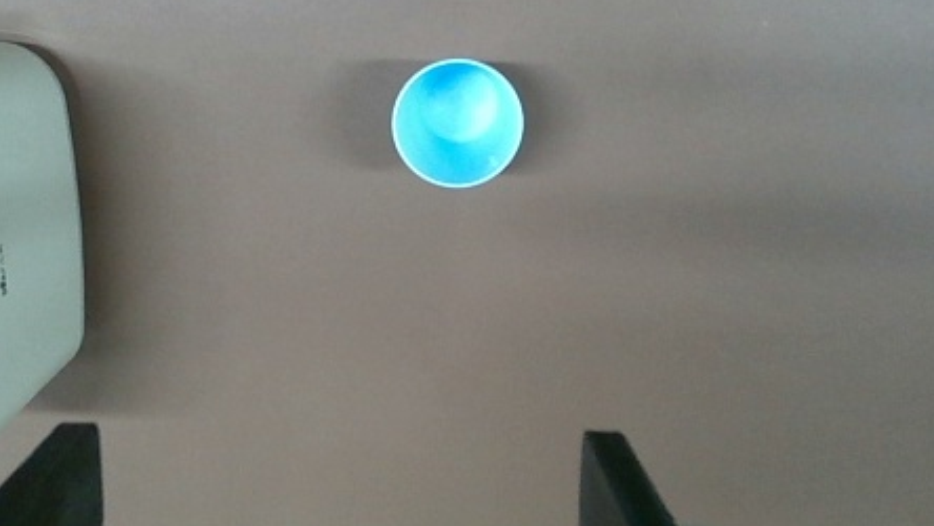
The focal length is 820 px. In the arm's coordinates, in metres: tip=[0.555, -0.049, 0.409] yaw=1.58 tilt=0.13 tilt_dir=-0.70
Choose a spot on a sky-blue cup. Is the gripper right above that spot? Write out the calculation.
Sky-blue cup: at (459, 110)
Going straight down, the gripper lands at: (426, 158)
Gap right in the image ~ 0.021 m
Gap up in the image ~ 0.025 m
Image right, in the arm's axes = (cos(yaw), sin(yaw)) = (cos(1.58), sin(1.58)) = (-0.009, 1.000)
Image up, in the arm's axes = (-sin(yaw), cos(yaw)) = (-1.000, -0.009)
Move = gap right * image right + gap up * image up = 0.021 * (-0.009, 1.000) + 0.025 * (-1.000, -0.009) = (-0.025, 0.021) m
Goal = tip + move = (0.555, -0.049) + (-0.025, 0.021) = (0.530, -0.028) m
Distance to move = sqrt((-0.025)**2 + 0.021**2) = 0.033 m
Lined up (within 0.02 m)? 0.033 >= 0.02, so no
